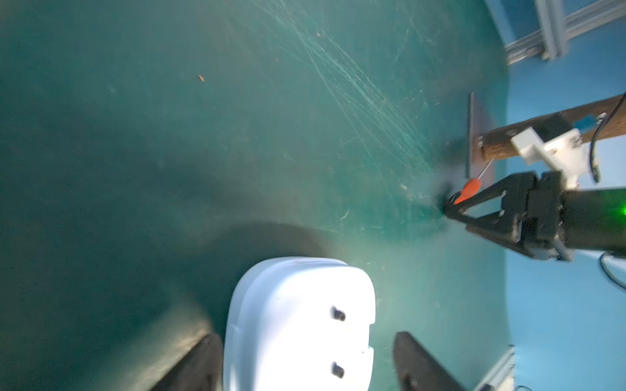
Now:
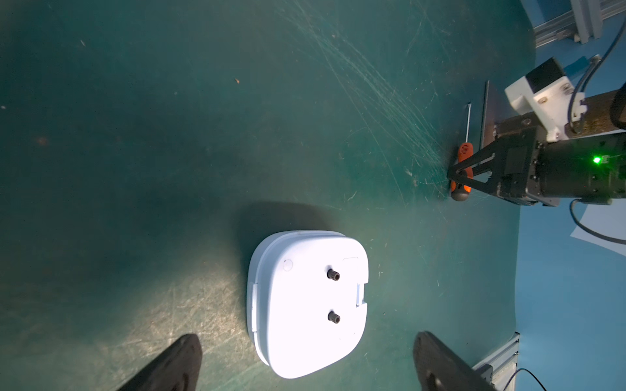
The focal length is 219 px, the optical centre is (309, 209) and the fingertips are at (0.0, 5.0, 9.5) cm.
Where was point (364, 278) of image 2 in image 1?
[371, 317]
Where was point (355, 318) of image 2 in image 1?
[360, 368]
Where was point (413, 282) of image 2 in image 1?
[413, 306]
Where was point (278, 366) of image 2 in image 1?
out of view
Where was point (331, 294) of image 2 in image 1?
[335, 339]
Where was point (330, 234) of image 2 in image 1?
[330, 262]
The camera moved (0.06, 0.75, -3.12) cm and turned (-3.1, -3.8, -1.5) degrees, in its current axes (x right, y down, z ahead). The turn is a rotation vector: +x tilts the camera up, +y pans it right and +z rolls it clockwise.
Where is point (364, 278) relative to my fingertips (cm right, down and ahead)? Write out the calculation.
In image 1: (371, 317)
Lens distortion: small
Corrected for the turn = (371, 317) rotated by (3.1, 3.8, 1.5) degrees = (383, 306)
Disparity in y = 306 - 278 = 28 px
Pixels from centre = 306 - 209 = 97 px
Depth = (focal length · move down - pixels from centre · move ahead) / disparity = (219 · 0.75 - 97 · (-3.12)) / 28 = (164.25 - (-302.64)) / 28 = 466.89 / 28 = 16.7 cm
Right of the camera ≈ 4.2 cm
Down from the camera ≈ 4.9 cm
From the fingertips = (right, down, depth) - fingertips = (4.2, 4.9, 16.7) - (0.0, 5.0, 9.5) = (4.2, -0.1, 7.2) cm
Between the fingers? no
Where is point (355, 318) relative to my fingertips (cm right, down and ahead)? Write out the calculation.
In image 1: (360, 368)
Lens distortion: small
Corrected for the turn = (360, 368) rotated by (3.1, 3.8, 1.5) degrees = (369, 354)
Disparity in y = 354 - 318 = 36 px
Pixels from centre = 354 - 209 = 145 px
Depth = (focal length · move down - pixels from centre · move ahead) / disparity = (219 · 0.75 - 145 · (-3.12)) / 36 = (164.25 - (-452.4)) / 36 = 616.65 / 36 = 17.1 cm
Right of the camera ≈ 3.6 cm
Down from the camera ≈ 7.9 cm
From the fingertips = (right, down, depth) - fingertips = (3.6, 7.9, 17.1) - (0.0, 5.0, 9.5) = (3.6, 2.9, 7.6) cm
Between the fingers? no
